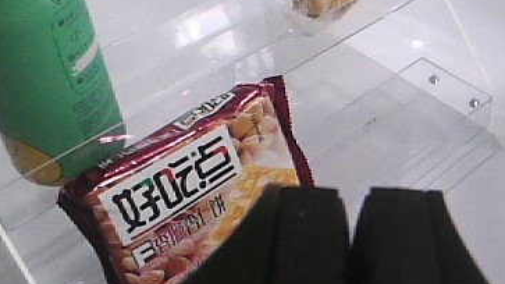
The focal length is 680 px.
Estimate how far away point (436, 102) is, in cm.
59.6
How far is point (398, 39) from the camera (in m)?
0.667
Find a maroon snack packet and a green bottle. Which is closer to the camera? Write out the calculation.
Maroon snack packet: pixel (156, 206), depth ≈ 37.8 cm
Green bottle: pixel (14, 9), depth ≈ 32.4 cm
Compare the depths: 32.4 < 37.8
Closer to the camera: green bottle
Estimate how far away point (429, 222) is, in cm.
10.3
